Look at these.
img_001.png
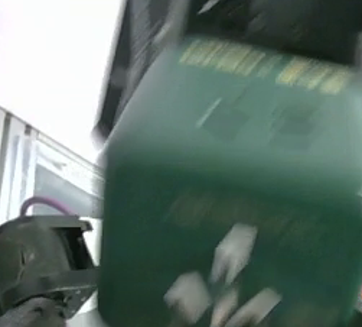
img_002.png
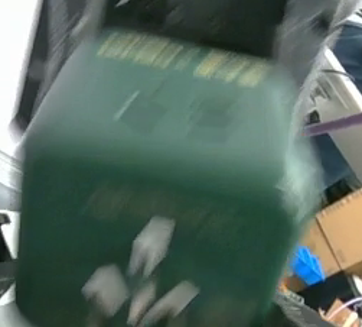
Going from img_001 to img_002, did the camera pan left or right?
Right.

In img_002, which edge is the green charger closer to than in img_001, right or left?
Left.

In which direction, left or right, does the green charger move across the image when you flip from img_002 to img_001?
Right.

